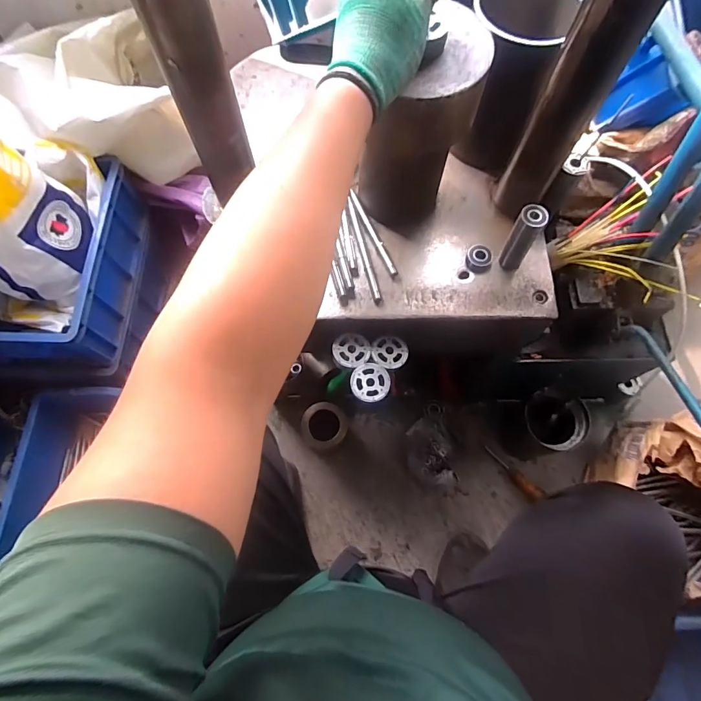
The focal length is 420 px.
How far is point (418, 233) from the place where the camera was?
598mm

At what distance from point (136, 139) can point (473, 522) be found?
1.02 meters

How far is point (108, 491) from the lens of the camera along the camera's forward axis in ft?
0.67

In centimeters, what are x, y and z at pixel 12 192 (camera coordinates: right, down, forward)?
(-53.2, -24.9, 66.5)

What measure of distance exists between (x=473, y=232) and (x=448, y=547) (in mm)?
596

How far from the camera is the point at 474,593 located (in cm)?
50.1

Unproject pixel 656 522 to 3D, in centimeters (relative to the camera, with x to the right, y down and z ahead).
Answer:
(31.7, 17.8, 43.8)

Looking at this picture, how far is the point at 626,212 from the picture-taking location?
61.5 cm

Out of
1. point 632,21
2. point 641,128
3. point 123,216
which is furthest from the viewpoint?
point 123,216

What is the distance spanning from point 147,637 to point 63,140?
0.88 meters

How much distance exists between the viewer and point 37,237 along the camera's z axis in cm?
73.5

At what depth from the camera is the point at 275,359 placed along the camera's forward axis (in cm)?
27.7

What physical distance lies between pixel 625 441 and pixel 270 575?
703 millimetres

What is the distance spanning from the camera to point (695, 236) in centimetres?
92.7

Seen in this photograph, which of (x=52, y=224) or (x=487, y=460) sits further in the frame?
(x=487, y=460)

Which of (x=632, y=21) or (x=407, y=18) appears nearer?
(x=407, y=18)

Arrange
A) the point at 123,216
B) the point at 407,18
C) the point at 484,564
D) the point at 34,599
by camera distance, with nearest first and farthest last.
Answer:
1. the point at 34,599
2. the point at 407,18
3. the point at 484,564
4. the point at 123,216

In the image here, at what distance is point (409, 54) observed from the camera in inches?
13.42

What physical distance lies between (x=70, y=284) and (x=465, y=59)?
0.78 metres

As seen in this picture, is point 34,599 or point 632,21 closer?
point 34,599

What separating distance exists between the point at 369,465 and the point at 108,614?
759 mm

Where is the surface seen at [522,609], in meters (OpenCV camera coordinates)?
(0.197, 0.297, 0.483)

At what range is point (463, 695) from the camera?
0.31 meters
